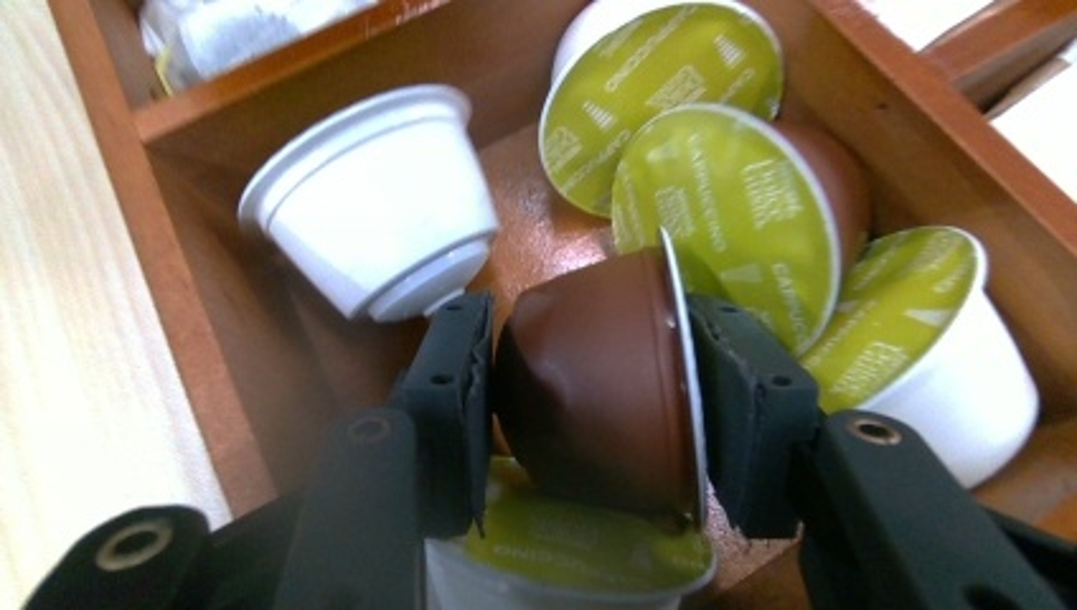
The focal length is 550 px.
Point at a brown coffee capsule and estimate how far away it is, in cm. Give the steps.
Pixel: (590, 382)
Edge pixels: (577, 271), (602, 501)
Size in pixels = √((602 − 577)² + (501 − 271)²) = 231 px
Real size ≈ 3.4 cm
Distance from the camera = focal length × real size ÷ size in pixels = 550 × 3.4 ÷ 231 = 8.1 cm
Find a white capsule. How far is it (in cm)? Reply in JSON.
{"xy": [372, 214], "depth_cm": 9.9}
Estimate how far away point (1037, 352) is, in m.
0.093
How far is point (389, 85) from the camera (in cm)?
11.4
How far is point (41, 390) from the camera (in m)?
0.135
